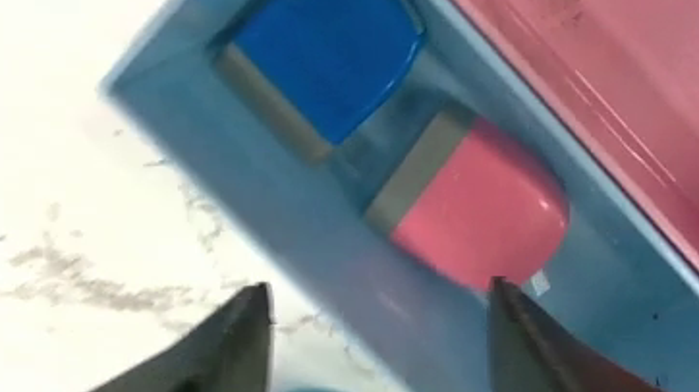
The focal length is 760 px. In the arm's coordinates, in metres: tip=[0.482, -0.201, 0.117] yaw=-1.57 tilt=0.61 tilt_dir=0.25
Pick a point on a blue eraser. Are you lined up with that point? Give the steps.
Blue eraser: at (329, 45)
Where the gripper would land if lowered straight down: (425, 193)
Gap right in the image ~ -0.027 m
Gap up in the image ~ 0.042 m
Image right, in the arm's axes = (cos(yaw), sin(yaw)) = (cos(-1.57), sin(-1.57)) = (0.001, -1.000)
Image up, in the arm's axes = (-sin(yaw), cos(yaw)) = (1.000, 0.001)
Move = gap right * image right + gap up * image up = -0.027 * (0.001, -1.000) + 0.042 * (1.000, 0.001) = (0.042, 0.027) m
New position = tip + move = (0.482, -0.201) + (0.042, 0.027) = (0.524, -0.174) m
Distance to move = sqrt(0.042**2 + 0.027**2) = 0.050 m
Lined up (within 0.02 m)? 0.050 >= 0.02, so no
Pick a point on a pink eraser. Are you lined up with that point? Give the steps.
Pink eraser: at (472, 203)
Where the gripper would land if lowered straight down: (425, 193)
Gap right in the image ~ 0.014 m
Gap up in the image ~ -0.003 m
Image right, in the arm's axes = (cos(yaw), sin(yaw)) = (cos(-1.57), sin(-1.57)) = (0.001, -1.000)
Image up, in the arm's axes = (-sin(yaw), cos(yaw)) = (1.000, 0.001)
Move = gap right * image right + gap up * image up = 0.014 * (0.001, -1.000) + (-0.003) * (1.000, 0.001) = (-0.003, -0.014) m
New position = tip + move = (0.482, -0.201) + (-0.003, -0.014) = (0.479, -0.215) m
Distance to move = sqrt((-0.003)**2 + (-0.014)**2) = 0.014 m
Lined up (within 0.02 m)? 0.014 < 0.02, so yes
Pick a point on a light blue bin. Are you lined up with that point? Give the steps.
Light blue bin: at (626, 294)
Where the gripper would land if lowered straight down: (425, 193)
Gap right in the image ~ 0.062 m
Gap up in the image ~ -0.039 m
Image right, in the arm's axes = (cos(yaw), sin(yaw)) = (cos(-1.57), sin(-1.57)) = (0.001, -1.000)
Image up, in the arm's axes = (-sin(yaw), cos(yaw)) = (1.000, 0.001)
Move = gap right * image right + gap up * image up = 0.062 * (0.001, -1.000) + (-0.039) * (1.000, 0.001) = (-0.039, -0.062) m
New position = tip + move = (0.482, -0.201) + (-0.039, -0.062) = (0.443, -0.263) m
Distance to move = sqrt((-0.039)**2 + (-0.062)**2) = 0.073 m
Lined up (within 0.02 m)? 0.073 >= 0.02, so no
